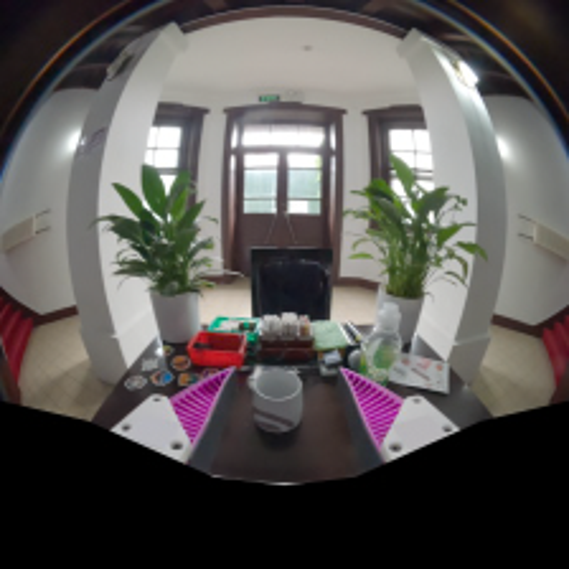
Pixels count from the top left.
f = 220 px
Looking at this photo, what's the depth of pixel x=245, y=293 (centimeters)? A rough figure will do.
319
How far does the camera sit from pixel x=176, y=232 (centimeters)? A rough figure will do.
54
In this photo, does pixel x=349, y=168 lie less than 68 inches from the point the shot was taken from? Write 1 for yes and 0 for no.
0
